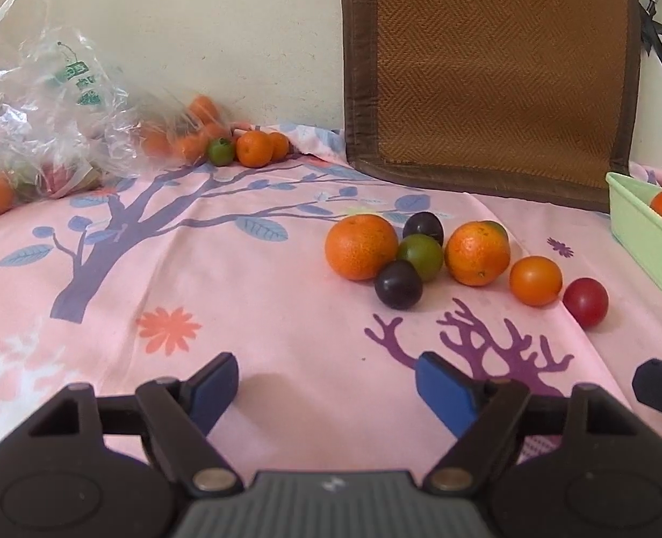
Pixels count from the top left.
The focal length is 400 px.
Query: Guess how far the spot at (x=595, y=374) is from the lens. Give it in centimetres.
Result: 17.0 centimetres
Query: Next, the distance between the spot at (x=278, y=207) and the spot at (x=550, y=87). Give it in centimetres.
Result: 35.5 centimetres
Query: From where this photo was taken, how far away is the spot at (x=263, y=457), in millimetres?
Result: 134 millimetres
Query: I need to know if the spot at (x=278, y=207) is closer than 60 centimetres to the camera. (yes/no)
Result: yes
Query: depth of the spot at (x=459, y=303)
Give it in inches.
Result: 8.6 inches
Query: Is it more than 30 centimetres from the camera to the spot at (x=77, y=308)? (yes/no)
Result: no
